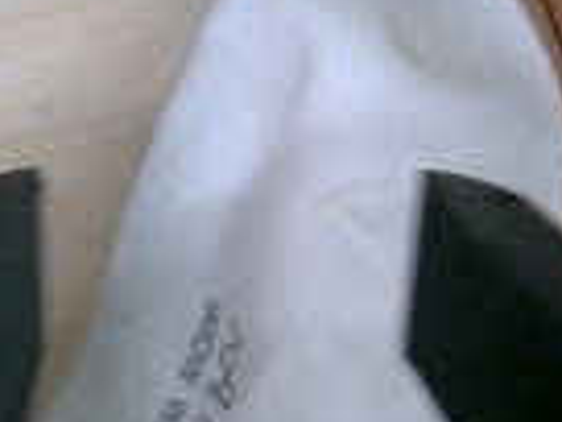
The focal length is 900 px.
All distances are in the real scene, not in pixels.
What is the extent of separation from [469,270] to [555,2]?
0.09 m

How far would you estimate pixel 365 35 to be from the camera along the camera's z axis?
146 millimetres

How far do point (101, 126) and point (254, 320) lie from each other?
0.04 metres

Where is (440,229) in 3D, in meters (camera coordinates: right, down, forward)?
(0.017, 0.002, 0.101)

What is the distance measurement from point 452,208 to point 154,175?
0.183ft

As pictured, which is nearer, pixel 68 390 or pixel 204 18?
pixel 68 390

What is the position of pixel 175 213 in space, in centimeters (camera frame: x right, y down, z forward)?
(-1.6, 0.0, 13.6)

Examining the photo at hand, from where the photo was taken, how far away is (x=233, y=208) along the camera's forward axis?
132mm

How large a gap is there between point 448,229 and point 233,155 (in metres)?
0.04

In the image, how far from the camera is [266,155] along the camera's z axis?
0.14 m

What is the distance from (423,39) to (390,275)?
39 millimetres

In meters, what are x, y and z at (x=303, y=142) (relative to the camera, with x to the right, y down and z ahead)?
(0.003, -0.010, 0.140)

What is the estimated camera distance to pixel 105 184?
0.14 m

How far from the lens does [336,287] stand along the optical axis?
0.14m

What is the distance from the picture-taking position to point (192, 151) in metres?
0.14

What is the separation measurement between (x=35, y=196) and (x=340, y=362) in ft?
0.18

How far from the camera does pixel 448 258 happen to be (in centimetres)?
9.9

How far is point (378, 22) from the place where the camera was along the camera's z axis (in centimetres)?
14.7

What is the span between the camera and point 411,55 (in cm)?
14.9
